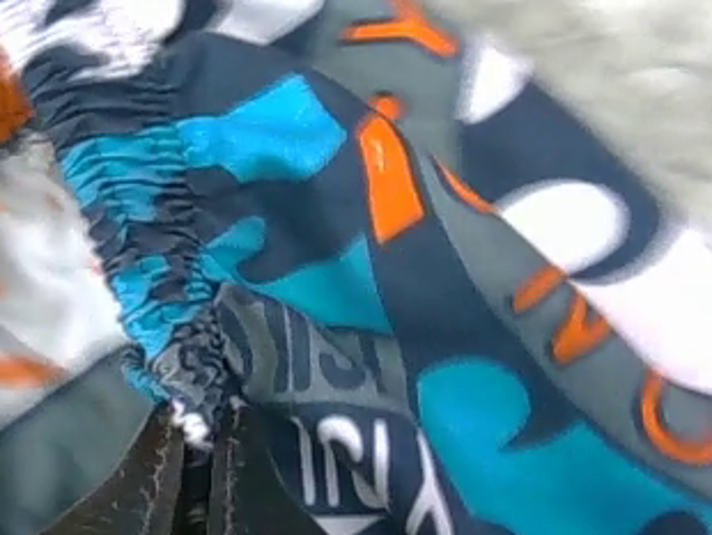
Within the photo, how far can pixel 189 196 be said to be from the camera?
15.1cm

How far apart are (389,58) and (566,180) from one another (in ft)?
0.133

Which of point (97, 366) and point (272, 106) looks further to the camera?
point (97, 366)

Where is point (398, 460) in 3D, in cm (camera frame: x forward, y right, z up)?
(15.4, 0.7, -3.3)

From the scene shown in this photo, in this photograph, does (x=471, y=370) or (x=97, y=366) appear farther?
(x=97, y=366)

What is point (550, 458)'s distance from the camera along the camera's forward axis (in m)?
0.159

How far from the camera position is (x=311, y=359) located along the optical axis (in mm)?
154

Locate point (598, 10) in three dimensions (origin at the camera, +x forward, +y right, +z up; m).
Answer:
(0.209, 0.052, 0.056)

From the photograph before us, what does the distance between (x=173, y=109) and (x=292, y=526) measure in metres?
0.087

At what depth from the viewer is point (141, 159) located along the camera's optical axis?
14.9 cm

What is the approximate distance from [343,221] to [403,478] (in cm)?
4.5

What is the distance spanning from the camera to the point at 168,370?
0.445 feet

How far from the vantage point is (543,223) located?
0.174 meters

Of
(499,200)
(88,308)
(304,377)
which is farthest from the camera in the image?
(88,308)

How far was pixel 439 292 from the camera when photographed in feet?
0.519

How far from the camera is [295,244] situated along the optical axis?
157 mm

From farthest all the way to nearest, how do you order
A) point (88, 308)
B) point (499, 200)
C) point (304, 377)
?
1. point (88, 308)
2. point (499, 200)
3. point (304, 377)

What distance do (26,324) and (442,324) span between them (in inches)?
3.62

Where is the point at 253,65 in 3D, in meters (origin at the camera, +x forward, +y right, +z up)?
(0.158, -0.018, 0.035)

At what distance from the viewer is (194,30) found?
161 mm

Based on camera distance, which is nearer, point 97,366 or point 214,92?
point 214,92

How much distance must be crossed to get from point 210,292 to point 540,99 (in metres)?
0.077
